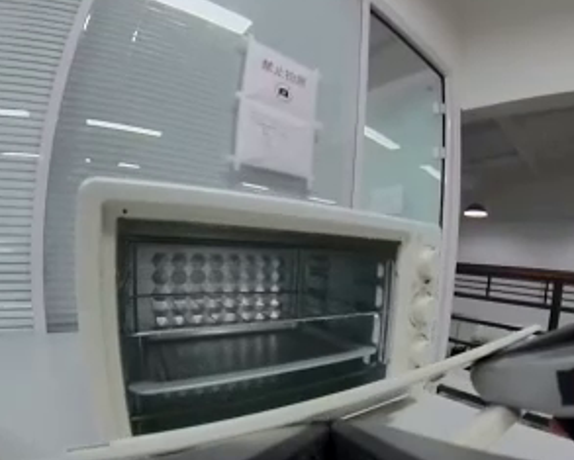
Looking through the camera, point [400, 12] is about 149.9 cm away.
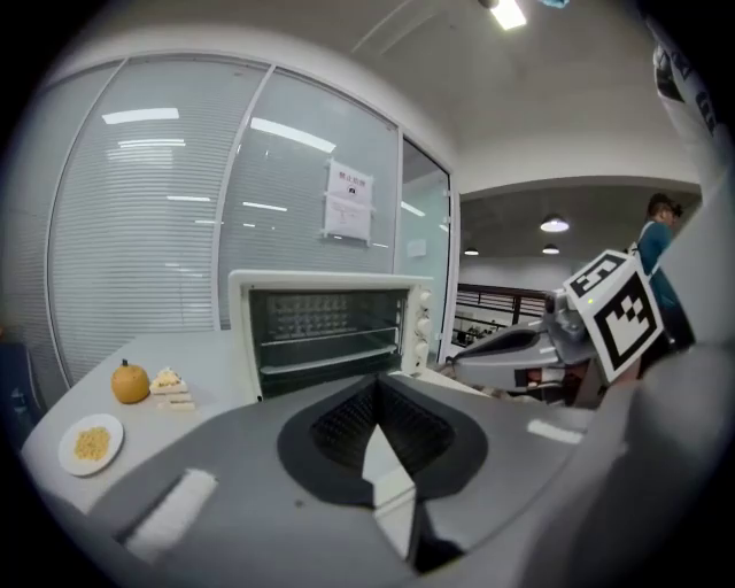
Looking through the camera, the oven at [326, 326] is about 53.7 cm away.
